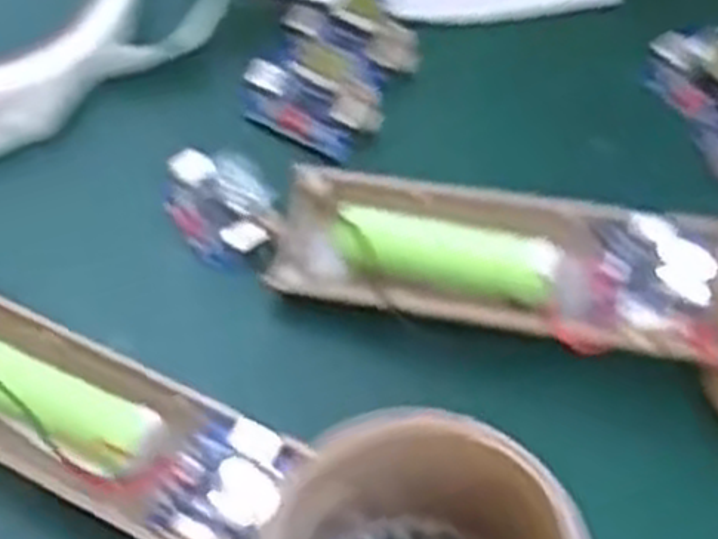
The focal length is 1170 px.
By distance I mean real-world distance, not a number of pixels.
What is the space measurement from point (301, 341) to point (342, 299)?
0.74 inches

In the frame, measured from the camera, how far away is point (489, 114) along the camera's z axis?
32.9 centimetres

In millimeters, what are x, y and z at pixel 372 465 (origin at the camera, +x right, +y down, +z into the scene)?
(3, 38, 227)

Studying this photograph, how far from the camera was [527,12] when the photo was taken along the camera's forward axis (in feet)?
1.127

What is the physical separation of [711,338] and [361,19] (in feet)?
0.413

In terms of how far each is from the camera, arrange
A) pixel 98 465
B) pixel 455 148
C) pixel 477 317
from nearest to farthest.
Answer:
pixel 98 465 → pixel 477 317 → pixel 455 148

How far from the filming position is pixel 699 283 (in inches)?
10.46

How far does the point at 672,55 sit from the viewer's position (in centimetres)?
33.3

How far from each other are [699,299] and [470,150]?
0.271ft

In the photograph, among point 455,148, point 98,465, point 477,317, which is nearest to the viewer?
point 98,465

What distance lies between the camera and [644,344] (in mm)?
269

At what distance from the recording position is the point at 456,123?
0.325m

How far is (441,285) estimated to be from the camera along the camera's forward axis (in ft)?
0.917

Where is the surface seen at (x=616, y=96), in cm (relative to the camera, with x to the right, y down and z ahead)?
(7.0, -4.7, 33.3)

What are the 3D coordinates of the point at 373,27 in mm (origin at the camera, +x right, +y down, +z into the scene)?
(4, -65, 323)

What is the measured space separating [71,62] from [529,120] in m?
0.124

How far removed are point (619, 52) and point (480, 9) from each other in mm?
40

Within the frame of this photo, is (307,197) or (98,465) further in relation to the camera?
(307,197)

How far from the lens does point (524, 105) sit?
331 mm

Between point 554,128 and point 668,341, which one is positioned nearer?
point 668,341

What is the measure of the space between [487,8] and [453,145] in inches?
1.83

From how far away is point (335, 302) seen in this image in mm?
283

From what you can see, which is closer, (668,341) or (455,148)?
(668,341)
